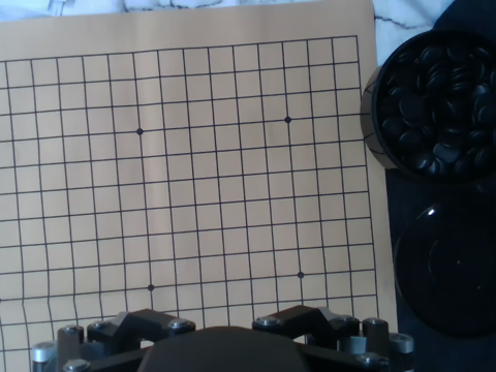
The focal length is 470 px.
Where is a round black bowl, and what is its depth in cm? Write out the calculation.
Location: (443, 104)
Opposite edges: (427, 180), (463, 32)
Size in the image = sqrt((463 - 427)^2 + (180 - 32)^2) = 152 px
Actual size ≈ 12.6 cm
Depth = focal length * actual size / size in the image = 470 * 12.6 / 152 = 39.0 cm
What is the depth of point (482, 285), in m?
0.425
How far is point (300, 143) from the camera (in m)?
0.426
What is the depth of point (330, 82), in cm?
42.6
